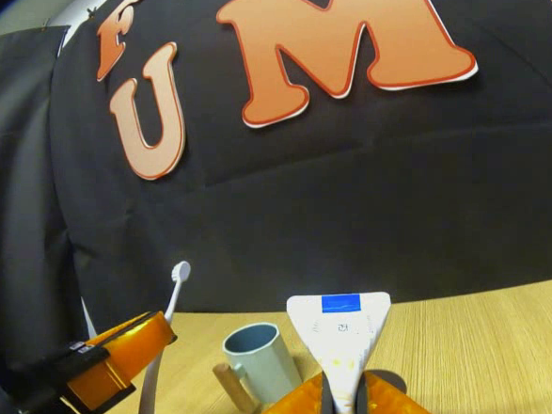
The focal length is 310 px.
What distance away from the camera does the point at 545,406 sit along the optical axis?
0.128m

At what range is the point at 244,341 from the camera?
0.351 m

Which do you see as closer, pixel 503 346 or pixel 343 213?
pixel 503 346

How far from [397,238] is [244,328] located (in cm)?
27.1

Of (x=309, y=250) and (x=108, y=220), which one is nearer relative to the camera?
(x=309, y=250)

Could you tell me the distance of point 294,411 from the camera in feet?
0.296

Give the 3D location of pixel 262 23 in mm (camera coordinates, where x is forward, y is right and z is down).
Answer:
(419, -43, -350)

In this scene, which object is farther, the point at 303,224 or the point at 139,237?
the point at 139,237

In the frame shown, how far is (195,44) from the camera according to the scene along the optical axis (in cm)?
50.0

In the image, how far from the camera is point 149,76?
23.14 inches

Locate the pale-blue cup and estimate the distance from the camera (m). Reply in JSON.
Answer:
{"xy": [262, 360], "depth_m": 0.295}

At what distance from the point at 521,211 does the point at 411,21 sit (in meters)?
0.347

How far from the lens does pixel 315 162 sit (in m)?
0.453

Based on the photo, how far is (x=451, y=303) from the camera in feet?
1.300

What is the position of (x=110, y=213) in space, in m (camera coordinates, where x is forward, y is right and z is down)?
(0.771, -0.480, 0.002)

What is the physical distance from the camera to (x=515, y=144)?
298 mm

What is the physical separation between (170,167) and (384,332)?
0.544 m

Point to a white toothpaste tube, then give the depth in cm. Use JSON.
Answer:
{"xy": [339, 334], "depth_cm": 12.9}
